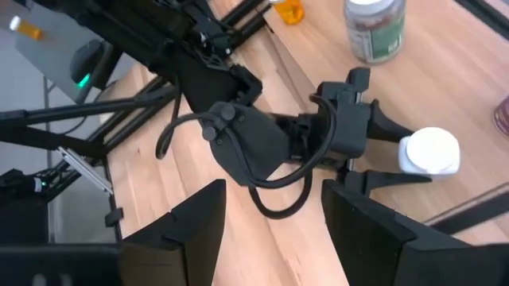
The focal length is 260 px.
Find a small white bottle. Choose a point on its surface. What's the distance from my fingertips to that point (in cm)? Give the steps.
Where the fingertips would meet: pixel (277, 188), depth ≈ 10.9 cm
Small white bottle: pixel (430, 156), depth ≈ 24.2 cm
Ahead = object depth - fingertip depth = 24.2 - 10.9 = 13.3 cm
Right of the fingertips ≈ 15.9 cm
Down from the fingertips ≈ -0.8 cm
Distance = √(ahead² + right² + down²) = √(13.3² + 15.9² + (-0.8)²) = 20.7 cm
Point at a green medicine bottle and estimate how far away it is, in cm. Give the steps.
Pixel: (374, 16)
Opposite edges: (347, 31), (402, 31)
Size in pixels = 402 - 347 = 55 px
True size ≈ 5.9 cm
Distance from the camera = focal length × true size / size in pixels = 260 × 5.9 / 55 = 27.9 cm
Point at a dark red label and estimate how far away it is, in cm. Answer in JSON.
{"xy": [503, 110], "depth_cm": 26.6}
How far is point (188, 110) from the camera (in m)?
0.558
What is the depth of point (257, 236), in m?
0.417
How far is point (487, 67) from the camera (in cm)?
28.6
